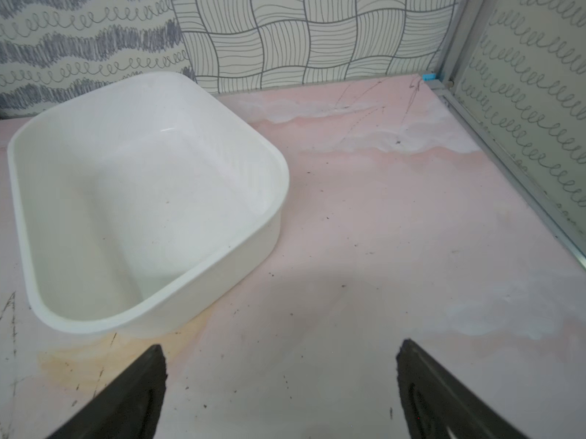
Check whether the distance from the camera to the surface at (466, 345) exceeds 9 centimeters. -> Yes.
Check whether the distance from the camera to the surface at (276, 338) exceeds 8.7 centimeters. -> Yes.
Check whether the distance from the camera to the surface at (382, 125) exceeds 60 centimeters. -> No.
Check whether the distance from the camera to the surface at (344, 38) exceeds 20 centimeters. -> Yes.
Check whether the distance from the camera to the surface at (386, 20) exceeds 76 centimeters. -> No.
